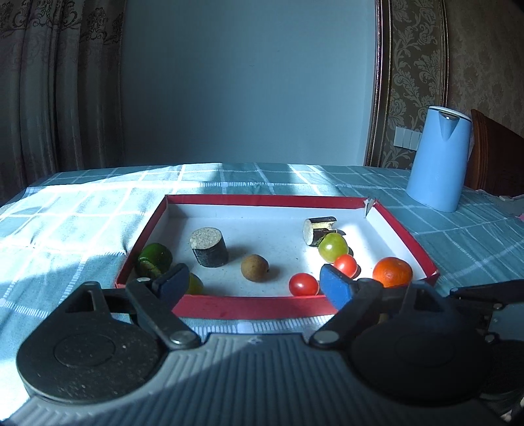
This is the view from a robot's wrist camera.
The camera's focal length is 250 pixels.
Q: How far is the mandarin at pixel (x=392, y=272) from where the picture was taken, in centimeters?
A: About 21.0 cm
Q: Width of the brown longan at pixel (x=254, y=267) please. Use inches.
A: About 1.1 in
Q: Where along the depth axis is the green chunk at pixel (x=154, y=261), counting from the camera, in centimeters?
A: About 21.0 cm
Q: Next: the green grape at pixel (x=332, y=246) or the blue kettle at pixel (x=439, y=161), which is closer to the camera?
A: The green grape
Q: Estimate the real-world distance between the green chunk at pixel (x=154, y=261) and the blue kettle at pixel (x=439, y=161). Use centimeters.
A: About 56.2 cm
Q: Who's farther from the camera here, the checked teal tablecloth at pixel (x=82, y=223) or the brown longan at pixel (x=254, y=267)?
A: The checked teal tablecloth
